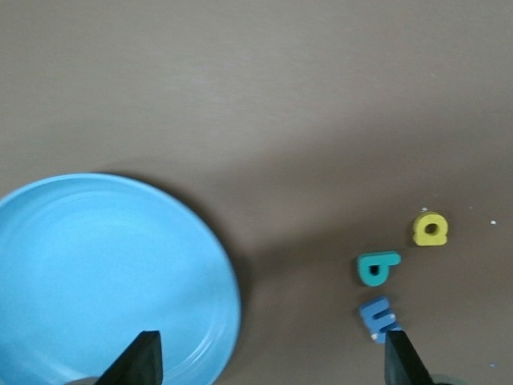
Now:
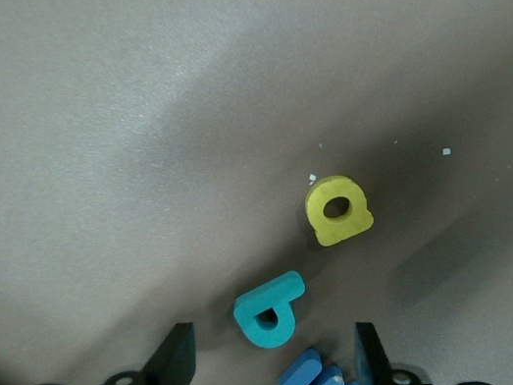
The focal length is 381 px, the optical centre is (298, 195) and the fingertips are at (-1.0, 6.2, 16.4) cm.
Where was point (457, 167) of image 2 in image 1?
[495, 232]
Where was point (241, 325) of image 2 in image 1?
[359, 268]
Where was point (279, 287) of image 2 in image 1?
[386, 256]
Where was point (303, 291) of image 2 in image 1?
[398, 263]
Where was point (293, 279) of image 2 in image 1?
[395, 255]
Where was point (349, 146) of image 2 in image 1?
[449, 201]
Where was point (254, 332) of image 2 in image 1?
[364, 274]
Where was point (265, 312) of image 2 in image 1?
[374, 266]
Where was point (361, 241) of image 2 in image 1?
[435, 250]
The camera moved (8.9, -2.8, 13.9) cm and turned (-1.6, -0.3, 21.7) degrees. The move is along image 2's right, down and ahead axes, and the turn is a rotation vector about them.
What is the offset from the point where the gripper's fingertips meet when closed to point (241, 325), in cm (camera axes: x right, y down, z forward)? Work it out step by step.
Match in image 1: (359, 268)
Lens distortion: small
Without the rotation = (359, 268) rotated by (1.6, 0.3, -21.7) degrees = (381, 229)
Shift in x = 381 − 241 = 140 px
Pixels from centre = 381 − 298 = 83 px
Depth = (focal length × move right − pixels from centre × move ahead) ÷ shift = (381 × 8.9 − 83 × 13.9) ÷ 140 = (3390.9 − 1153.7) ÷ 140 = 2237.2 ÷ 140 = 16.0 cm
Right of the camera = (x − centre x) × depth ÷ focal length = (241 − 298) × 16.0 ÷ 381 = -2.4 cm
Down from the camera = (y − centre y) × depth ÷ focal length = (325 − 195) × 16.0 ÷ 381 = 5.5 cm
Offset = (right, down, depth) − fingertips = (-2.4, 5.5, 16.0) − (-1.0, 6.2, 16.4) = (-1.4, -0.7, -0.4) cm
Would the fingertips close on that exact spot? yes
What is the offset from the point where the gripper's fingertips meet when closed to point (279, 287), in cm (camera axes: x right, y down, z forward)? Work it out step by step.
Match in image 1: (386, 256)
Lens distortion: small
Without the rotation = (386, 256) rotated by (1.6, 0.3, -21.7) degrees = (402, 208)
Shift in x = 402 − 279 = 123 px
Pixels from centre = 402 − 298 = 104 px
Depth = (focal length × move right − pixels from centre × move ahead) ÷ shift = (381 × 8.9 − 104 × 13.9) ÷ 123 = (3390.9 − 1445.6) ÷ 123 = 1945.3 ÷ 123 = 15.8 cm
Right of the camera = (x − centre x) × depth ÷ focal length = (279 − 298) × 15.8 ÷ 381 = -0.8 cm
Down from the camera = (y − centre y) × depth ÷ focal length = (287 − 195) × 15.8 ÷ 381 = 3.8 cm
Offset = (right, down, depth) − fingertips = (-0.8, 3.8, 15.8) − (-1.0, 6.2, 16.4) = (0.2, -2.4, -0.6) cm
Would the fingertips close on that exact spot? no
